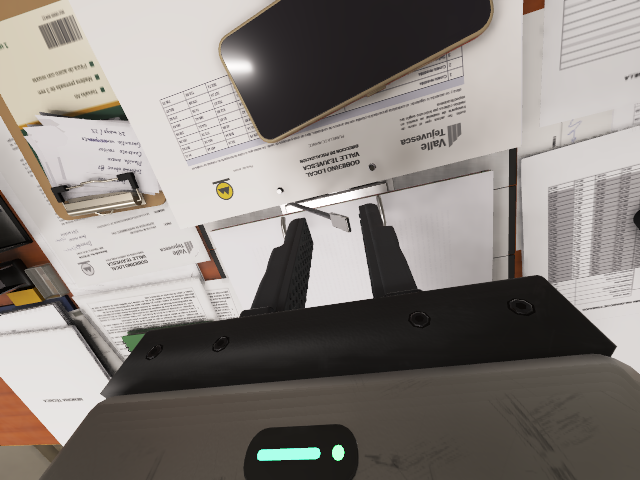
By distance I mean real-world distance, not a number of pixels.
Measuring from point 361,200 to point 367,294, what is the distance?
115 mm

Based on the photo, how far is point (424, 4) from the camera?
15.3 cm

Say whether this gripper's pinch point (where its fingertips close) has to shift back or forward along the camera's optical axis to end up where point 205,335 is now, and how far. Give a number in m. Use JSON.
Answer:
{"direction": "back", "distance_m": 0.083}

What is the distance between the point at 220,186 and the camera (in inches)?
8.71

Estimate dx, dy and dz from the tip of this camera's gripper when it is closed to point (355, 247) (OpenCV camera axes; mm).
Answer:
(30, 17, 121)

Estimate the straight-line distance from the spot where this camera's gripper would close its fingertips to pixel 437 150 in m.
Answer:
0.109

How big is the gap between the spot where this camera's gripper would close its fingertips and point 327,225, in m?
0.115

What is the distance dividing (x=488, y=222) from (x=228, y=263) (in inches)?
11.30

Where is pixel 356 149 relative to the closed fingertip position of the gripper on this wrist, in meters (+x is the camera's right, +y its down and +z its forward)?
(0.020, -0.063, 0.045)

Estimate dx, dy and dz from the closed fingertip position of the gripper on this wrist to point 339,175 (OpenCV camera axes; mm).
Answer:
(7, -45, 54)

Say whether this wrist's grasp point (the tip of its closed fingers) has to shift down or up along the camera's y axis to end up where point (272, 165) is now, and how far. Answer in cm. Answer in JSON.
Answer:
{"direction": "up", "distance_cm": 5.4}

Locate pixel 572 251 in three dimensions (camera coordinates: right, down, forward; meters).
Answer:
(0.268, 0.012, 0.263)

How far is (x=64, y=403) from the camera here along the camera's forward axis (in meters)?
0.436

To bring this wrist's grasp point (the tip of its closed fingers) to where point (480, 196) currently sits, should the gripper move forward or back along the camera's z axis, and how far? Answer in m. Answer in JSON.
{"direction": "forward", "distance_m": 0.087}

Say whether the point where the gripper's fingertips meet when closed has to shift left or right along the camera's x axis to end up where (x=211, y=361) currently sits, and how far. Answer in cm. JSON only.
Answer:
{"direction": "left", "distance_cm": 3.6}

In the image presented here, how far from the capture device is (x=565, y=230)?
10.05 inches

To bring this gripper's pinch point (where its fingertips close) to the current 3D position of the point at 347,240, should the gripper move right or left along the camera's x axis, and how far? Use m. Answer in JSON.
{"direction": "right", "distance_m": 0.021}

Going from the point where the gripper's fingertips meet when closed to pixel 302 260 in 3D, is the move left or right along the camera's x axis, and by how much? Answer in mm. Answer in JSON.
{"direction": "left", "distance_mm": 18}

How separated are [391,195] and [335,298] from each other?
13.9cm

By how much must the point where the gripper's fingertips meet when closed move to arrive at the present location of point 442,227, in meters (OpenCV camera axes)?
(0.117, -0.004, 0.103)
